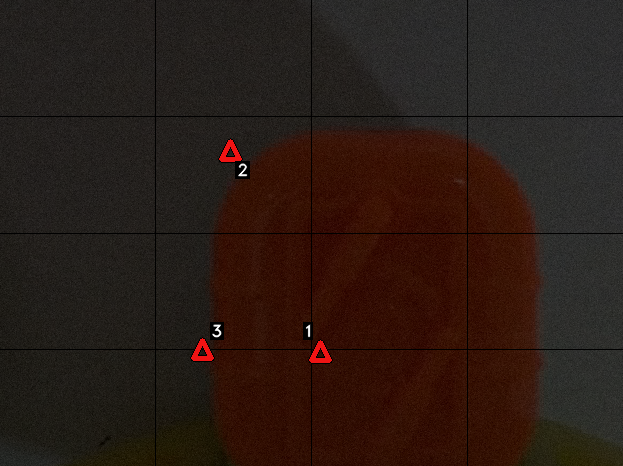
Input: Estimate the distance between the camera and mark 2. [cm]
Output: Relative to the camera, mark 2 sits at a depth of 9.8 cm.
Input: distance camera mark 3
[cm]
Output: The depth of mark 3 is 9.9 cm.
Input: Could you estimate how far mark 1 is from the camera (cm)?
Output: Judging by eye, mark 1 is 6.7 cm from the camera.
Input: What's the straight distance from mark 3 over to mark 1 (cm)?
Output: Straight-line distance, mark 3 to mark 1: 3.5 cm.
